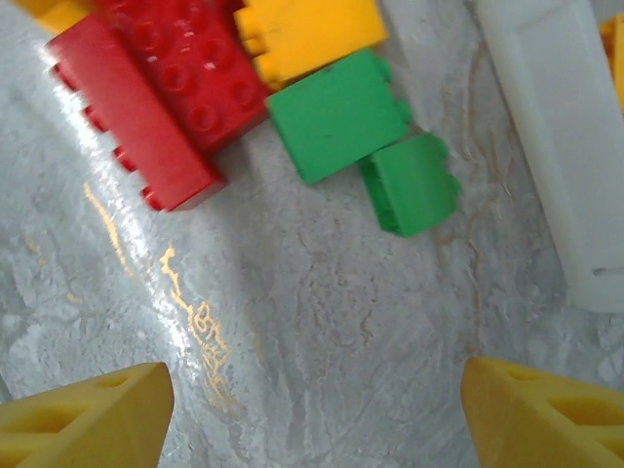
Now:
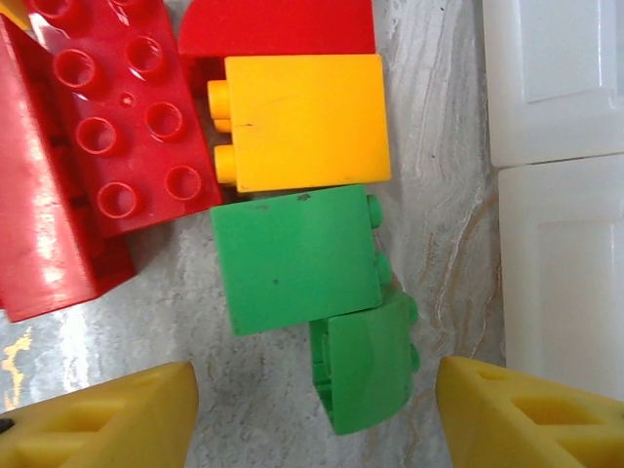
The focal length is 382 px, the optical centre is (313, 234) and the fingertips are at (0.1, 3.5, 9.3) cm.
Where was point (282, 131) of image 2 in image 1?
[298, 26]
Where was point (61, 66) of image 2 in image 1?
[138, 37]
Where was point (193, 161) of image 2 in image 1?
[242, 75]
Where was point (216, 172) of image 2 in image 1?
[261, 76]
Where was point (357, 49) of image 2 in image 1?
out of view
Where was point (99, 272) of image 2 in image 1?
[207, 169]
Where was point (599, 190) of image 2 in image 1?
out of view
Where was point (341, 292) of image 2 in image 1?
[376, 131]
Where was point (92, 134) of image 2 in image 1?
[172, 77]
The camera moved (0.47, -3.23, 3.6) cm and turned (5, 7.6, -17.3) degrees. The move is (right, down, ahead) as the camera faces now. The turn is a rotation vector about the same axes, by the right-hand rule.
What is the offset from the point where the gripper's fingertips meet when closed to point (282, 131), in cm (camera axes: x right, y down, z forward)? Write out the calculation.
In image 1: (298, 26)
Lens distortion: small
With the camera's turn undone = (298, 26) rotated by (-5, -7.6, 17.3) degrees = (305, 64)
Parallax in y = 64 − 131 = -67 px
Pixels from centre = 64 − 234 = -170 px
Depth = (focal length × move down − pixels from centre × move ahead) / parallax = (382 × (-3.23) − (-170) × 3.6) / (-67) = (-1233.86 − (-612)) / (-67) = -621.86 / (-67) = 9.3 cm
Right of the camera = (x − centre x) × depth / focal length = (282 − 313) × 9.3 / 382 = -0.8 cm
Down from the camera = (y − centre y) × depth / focal length = (131 − 234) × 9.3 / 382 = -2.5 cm
From the fingertips = (right, down, depth) − fingertips = (-0.8, -2.5, 9.3) − (0.1, 3.5, 9.3) = (-0.9, -6.0, 0.0) cm
Would closing now pinch that exact spot? no
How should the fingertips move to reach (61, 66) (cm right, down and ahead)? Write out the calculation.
In image 1: (138, 37)
Lens distortion: small
With the camera's turn undone = (138, 37) rotated by (-5, -7.6, 17.3) degrees = (148, 16)
Parallax in x = 148 − 61 = 87 px
Pixels from centre = 148 − 313 = -165 px
Depth = (focal length × move right − pixels from centre × move ahead) / parallax = (382 × 0.47 − (-165) × 3.6) / 87 = (179.54 − (-594)) / 87 = 773.54 / 87 = 8.9 cm
Right of the camera = (x − centre x) × depth / focal length = (61 − 313) × 8.9 / 382 = -5.9 cm
Down from the camera = (y − centre y) × depth / focal length = (66 − 234) × 8.9 / 382 = -3.9 cm
From the fingertips = (right, down, depth) − fingertips = (-5.9, -3.9, 8.9) − (0.1, 3.5, 9.3) = (-6.0, -7.4, -0.4) cm
Would closing now pinch that exact spot? no
